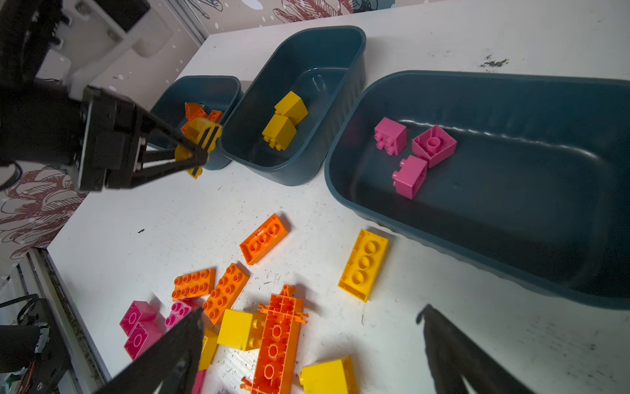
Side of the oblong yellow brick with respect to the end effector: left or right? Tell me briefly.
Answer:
Confirmed: right.
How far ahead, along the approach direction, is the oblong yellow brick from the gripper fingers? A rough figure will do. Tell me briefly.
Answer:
11 cm forward.
